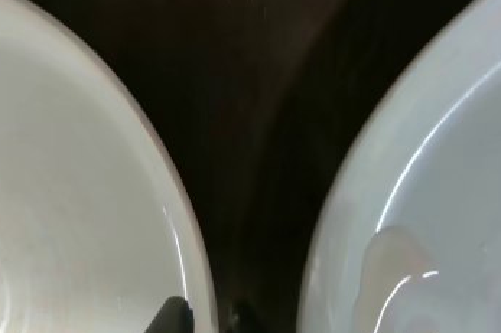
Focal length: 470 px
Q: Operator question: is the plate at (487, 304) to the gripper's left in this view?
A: no
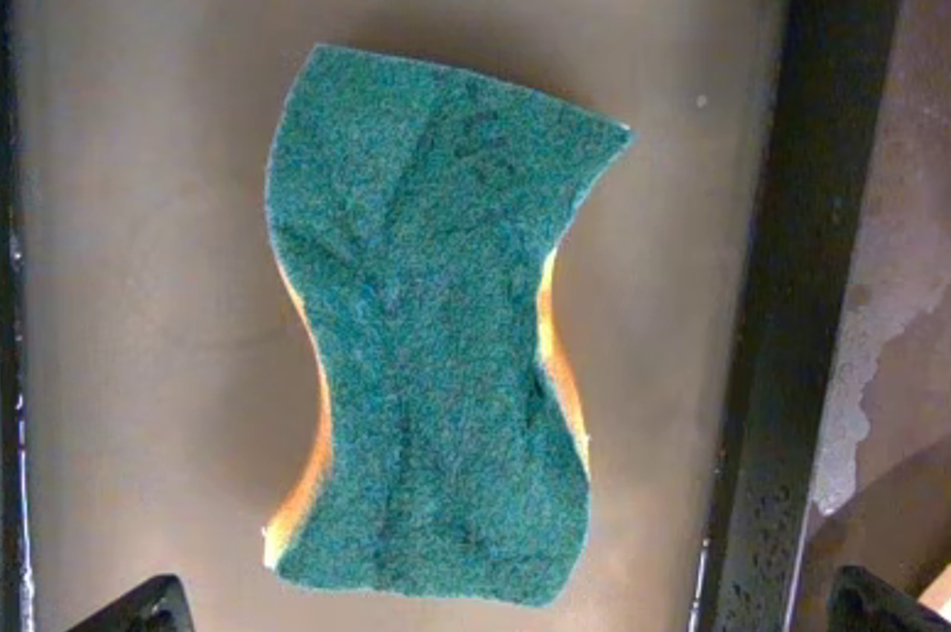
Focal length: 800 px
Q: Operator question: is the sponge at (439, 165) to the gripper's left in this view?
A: yes
